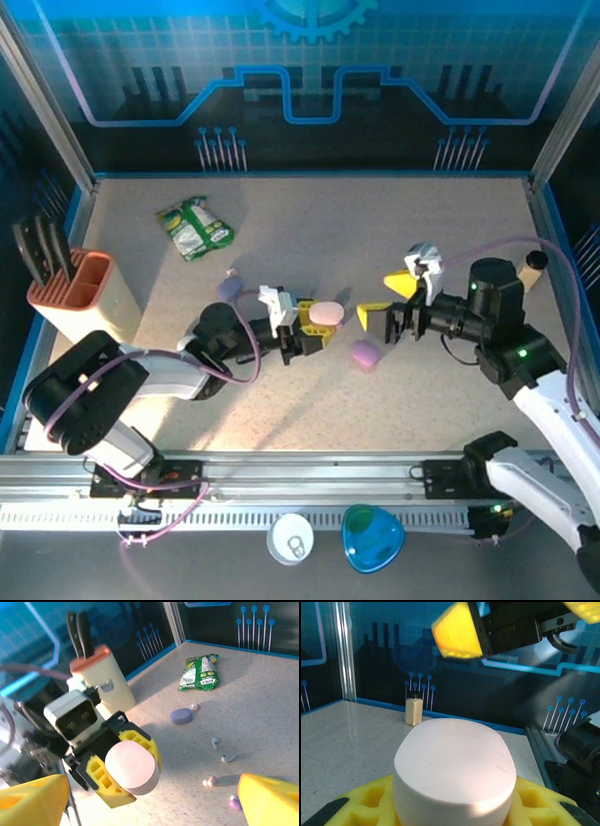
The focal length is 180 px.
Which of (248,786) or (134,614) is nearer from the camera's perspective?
(248,786)

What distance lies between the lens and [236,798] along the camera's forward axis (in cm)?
31.8

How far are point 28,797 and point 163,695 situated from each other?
0.579 m

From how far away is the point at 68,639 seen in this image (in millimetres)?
667

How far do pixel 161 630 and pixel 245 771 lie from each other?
2.387 ft

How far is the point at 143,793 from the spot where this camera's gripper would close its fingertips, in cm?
8.4

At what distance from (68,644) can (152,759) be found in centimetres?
66.4

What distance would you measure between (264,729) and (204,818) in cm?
23.3

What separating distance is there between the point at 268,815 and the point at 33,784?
0.099 meters

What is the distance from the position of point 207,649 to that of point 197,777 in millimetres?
557

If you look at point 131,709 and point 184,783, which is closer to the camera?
point 184,783

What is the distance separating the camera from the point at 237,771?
360mm

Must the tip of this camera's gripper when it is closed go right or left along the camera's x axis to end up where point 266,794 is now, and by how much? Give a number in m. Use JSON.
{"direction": "right", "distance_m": 0.045}

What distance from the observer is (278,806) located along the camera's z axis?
6.5 cm

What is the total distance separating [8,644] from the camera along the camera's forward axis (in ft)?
1.912

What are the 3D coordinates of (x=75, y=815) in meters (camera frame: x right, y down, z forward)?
(-0.175, 0.235, 0.424)

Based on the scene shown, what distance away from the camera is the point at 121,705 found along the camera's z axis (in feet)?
2.027

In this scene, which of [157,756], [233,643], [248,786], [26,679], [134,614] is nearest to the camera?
[248,786]

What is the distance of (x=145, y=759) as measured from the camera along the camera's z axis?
0.172 m

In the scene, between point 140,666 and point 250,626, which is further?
point 140,666

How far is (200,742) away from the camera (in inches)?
17.30

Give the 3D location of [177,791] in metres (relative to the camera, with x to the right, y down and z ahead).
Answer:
(0.057, 0.156, 0.376)

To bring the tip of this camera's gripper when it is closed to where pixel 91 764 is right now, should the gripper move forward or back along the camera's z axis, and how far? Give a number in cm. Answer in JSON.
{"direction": "forward", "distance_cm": 10.3}

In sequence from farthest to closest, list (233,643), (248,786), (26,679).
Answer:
(233,643), (26,679), (248,786)

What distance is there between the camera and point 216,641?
75.7 centimetres

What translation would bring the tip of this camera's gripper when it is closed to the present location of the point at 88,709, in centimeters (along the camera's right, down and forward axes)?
(-6.6, -4.2, 9.8)

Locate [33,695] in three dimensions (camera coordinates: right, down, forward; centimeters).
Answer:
(-15.4, -2.7, 23.9)
